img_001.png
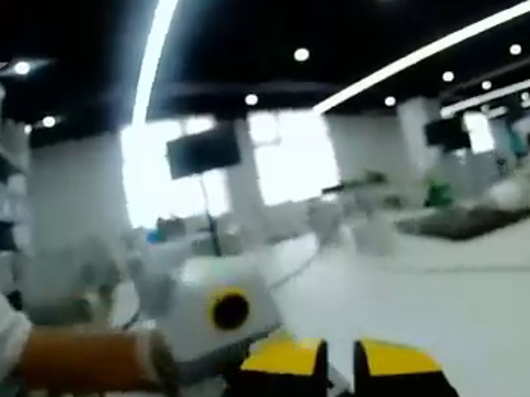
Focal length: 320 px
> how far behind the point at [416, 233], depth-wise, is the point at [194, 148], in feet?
5.5 ft
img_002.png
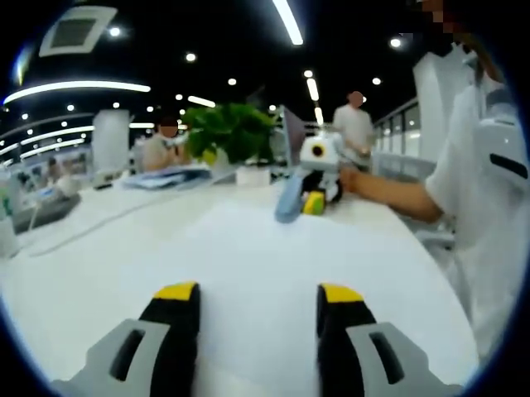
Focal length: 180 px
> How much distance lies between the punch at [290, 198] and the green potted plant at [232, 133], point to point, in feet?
1.0 ft
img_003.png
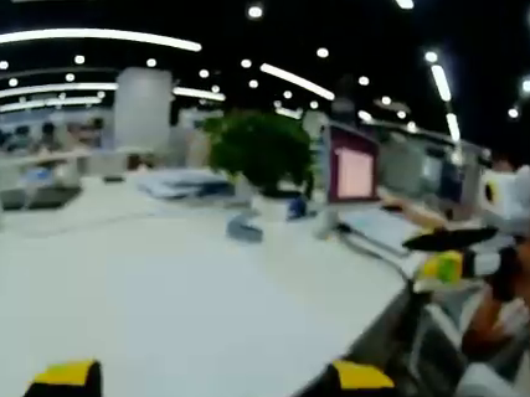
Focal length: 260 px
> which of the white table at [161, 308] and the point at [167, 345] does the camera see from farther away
the white table at [161, 308]
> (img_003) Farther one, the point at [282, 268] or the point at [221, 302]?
the point at [282, 268]
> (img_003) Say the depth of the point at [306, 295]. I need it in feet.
1.1 ft
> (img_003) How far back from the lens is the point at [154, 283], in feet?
1.0 ft
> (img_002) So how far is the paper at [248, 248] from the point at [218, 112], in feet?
1.4 ft
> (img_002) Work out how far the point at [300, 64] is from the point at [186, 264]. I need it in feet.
13.4 ft
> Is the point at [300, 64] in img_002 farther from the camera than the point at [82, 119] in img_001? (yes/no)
no
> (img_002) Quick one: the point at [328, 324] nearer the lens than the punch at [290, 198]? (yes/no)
yes
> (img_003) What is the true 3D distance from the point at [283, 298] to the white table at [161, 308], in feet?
0.5 ft
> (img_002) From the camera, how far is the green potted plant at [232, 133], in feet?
1.5 ft
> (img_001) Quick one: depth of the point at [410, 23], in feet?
10.8 ft
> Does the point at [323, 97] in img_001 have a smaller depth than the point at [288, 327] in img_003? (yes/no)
no
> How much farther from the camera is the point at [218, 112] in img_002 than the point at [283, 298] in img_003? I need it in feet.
0.5 ft
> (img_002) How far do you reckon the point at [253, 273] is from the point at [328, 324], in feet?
0.3 ft
